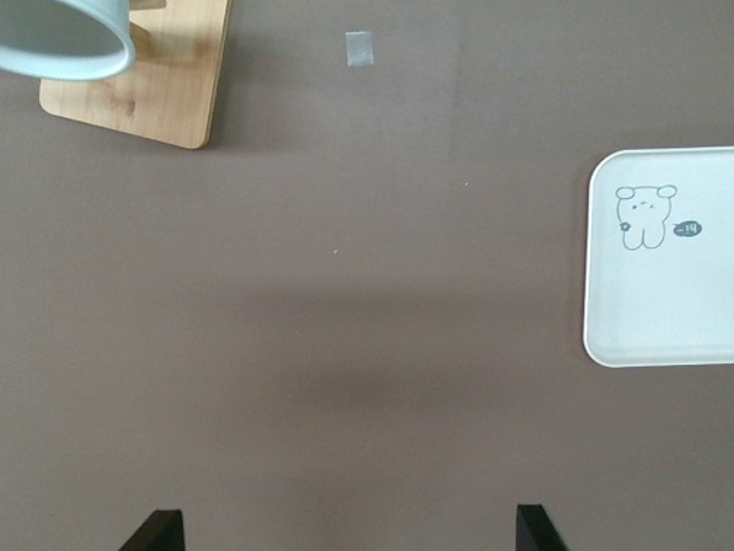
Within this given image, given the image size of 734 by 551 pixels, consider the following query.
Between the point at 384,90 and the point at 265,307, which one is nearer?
the point at 384,90

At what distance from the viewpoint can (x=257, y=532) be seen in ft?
2.10

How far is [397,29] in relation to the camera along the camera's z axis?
1.754ft

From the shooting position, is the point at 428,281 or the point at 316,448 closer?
the point at 428,281

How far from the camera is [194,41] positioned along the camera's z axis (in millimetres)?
539

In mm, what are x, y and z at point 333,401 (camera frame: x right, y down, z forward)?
(-36, 137, 605)

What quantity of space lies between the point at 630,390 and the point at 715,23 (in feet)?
1.19

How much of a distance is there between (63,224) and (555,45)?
1.691 ft

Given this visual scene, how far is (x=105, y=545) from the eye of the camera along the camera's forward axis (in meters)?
0.65

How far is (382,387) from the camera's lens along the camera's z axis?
1.965 ft

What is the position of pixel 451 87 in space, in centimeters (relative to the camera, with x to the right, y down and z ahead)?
(8.0, -17.7, 54.1)

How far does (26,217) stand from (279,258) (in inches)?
10.27

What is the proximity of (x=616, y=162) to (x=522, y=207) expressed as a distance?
0.10 metres

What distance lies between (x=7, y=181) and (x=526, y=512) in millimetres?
618

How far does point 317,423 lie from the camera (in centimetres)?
61.0

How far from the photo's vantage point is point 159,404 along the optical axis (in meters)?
0.62

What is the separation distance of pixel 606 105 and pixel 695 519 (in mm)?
468

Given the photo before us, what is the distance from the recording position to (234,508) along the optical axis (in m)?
0.64

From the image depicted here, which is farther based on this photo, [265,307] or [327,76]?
[265,307]

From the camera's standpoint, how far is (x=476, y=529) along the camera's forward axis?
624mm

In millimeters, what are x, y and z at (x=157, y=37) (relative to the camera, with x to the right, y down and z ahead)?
(-194, -220, 540)
